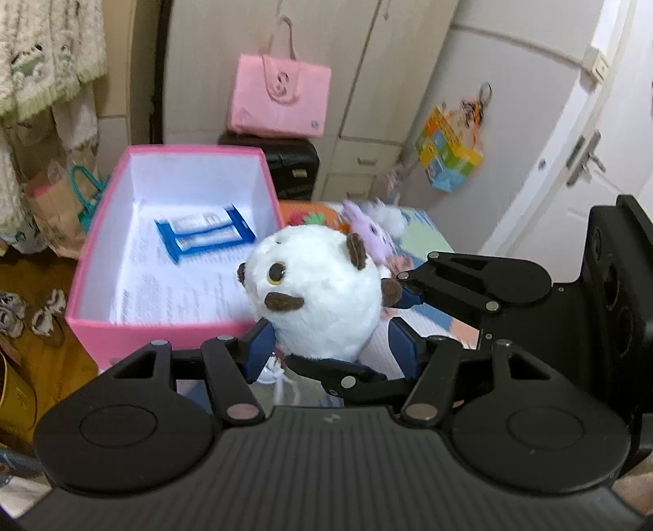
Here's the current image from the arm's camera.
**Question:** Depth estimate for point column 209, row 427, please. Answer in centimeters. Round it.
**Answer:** I'd estimate 5 cm.

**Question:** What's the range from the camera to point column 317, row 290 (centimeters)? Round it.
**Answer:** Maybe 15 cm.

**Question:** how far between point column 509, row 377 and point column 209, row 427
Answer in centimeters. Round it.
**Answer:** approx 7 cm

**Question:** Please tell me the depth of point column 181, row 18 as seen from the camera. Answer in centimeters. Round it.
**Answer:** Roughly 66 cm from the viewpoint.

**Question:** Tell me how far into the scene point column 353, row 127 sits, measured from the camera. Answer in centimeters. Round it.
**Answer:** About 121 cm from the camera.

